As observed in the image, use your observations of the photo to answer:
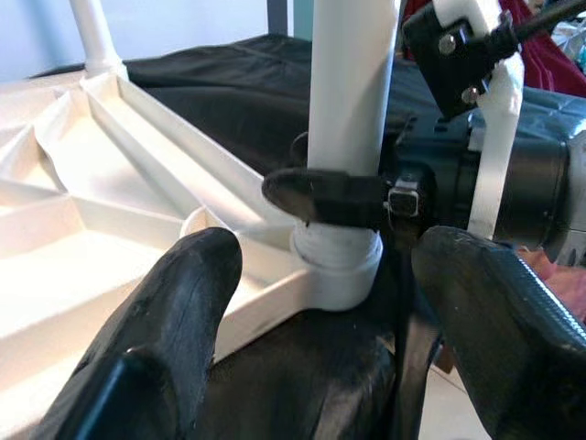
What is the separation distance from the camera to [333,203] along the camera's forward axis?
17.3cm

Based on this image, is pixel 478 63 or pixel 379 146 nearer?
pixel 478 63

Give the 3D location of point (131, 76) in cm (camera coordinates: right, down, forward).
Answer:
(-22.8, -20.2, 51.5)

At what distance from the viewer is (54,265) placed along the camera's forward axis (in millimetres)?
223

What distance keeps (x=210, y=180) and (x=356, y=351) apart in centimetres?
17.9

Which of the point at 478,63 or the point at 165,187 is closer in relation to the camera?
the point at 478,63

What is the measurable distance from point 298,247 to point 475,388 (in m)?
0.136

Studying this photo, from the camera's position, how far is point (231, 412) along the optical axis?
0.167 meters

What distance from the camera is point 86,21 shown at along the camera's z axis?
0.427m

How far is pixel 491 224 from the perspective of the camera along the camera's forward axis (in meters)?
0.153

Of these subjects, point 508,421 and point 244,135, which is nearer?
point 508,421

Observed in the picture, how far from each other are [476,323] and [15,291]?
0.231m

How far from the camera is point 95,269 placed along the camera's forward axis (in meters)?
0.221

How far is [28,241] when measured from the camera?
0.756ft

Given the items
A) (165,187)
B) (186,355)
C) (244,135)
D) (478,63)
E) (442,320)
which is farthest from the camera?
(244,135)

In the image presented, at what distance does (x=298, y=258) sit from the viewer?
20.4cm

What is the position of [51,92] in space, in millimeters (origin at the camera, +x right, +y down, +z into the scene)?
(-266, -143, 407)

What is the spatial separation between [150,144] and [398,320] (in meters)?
0.271

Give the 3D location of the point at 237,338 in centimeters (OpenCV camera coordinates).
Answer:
(-2.9, 5.6, 18.4)

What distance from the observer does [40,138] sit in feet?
1.062

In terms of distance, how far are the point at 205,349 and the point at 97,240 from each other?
198mm

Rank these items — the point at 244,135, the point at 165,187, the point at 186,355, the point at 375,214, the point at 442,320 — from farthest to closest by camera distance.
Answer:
the point at 244,135 → the point at 165,187 → the point at 375,214 → the point at 442,320 → the point at 186,355

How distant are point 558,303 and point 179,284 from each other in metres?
0.064
